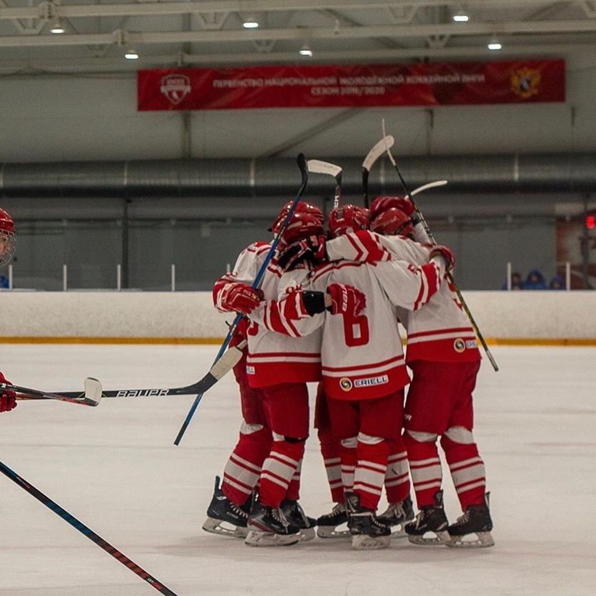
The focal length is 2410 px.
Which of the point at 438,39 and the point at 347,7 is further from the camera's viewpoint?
the point at 438,39

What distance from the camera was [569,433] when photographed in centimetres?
1269

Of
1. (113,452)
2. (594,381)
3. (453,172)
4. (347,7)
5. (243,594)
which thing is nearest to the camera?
(243,594)

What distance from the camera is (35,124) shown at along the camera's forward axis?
38582mm

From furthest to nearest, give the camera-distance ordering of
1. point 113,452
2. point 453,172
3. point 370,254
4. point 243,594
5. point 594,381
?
point 453,172, point 594,381, point 113,452, point 370,254, point 243,594

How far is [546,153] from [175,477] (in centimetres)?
2585

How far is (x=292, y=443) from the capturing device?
762 cm

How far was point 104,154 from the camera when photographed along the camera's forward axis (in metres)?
38.1

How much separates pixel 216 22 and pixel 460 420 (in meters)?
26.2

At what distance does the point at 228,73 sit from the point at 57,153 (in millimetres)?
3396

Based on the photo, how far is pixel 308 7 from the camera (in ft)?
91.4

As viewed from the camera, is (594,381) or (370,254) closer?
(370,254)

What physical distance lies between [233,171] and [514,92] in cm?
433

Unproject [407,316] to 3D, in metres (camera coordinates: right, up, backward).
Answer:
(0.36, -0.06, -7.98)

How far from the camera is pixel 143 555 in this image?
7170 millimetres

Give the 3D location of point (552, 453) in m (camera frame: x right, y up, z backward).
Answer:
(1.20, -0.73, -11.37)

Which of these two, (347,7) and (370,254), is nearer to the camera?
(370,254)

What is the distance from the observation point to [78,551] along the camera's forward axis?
720 cm

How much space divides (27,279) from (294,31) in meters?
4.80

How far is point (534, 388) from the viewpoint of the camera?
56.8 ft

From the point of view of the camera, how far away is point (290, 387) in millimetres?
7677

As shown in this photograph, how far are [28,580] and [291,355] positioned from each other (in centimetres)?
147

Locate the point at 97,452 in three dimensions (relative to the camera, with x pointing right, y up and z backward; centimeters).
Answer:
(-94, -73, -1134)
